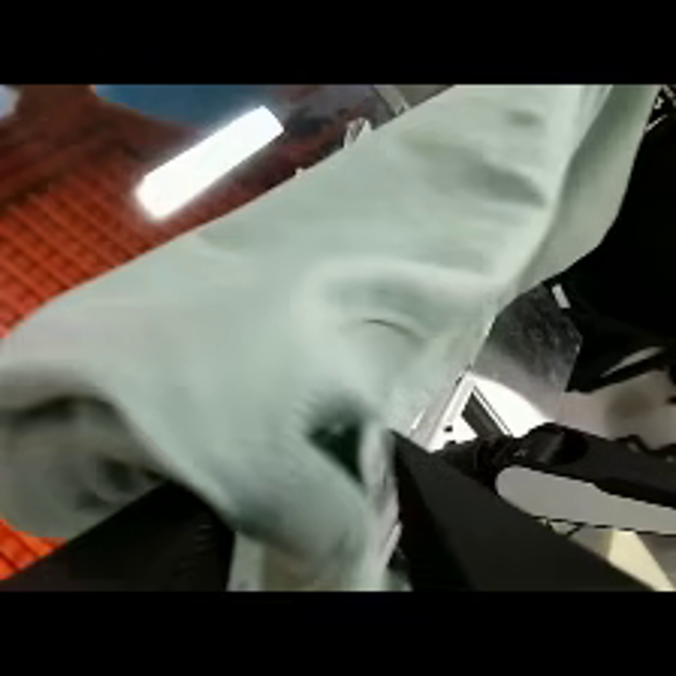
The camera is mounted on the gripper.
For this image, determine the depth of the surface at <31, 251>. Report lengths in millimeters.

583 mm, roughly.

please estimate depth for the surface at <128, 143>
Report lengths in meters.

The camera is 0.700 m from the surface at <128, 143>.

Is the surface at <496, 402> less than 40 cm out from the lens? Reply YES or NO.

NO

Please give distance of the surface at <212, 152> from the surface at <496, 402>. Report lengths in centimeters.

roughly 47.5 cm

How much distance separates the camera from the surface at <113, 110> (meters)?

Around 0.705 m.

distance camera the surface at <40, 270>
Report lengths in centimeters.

Its depth is about 58.1 cm.

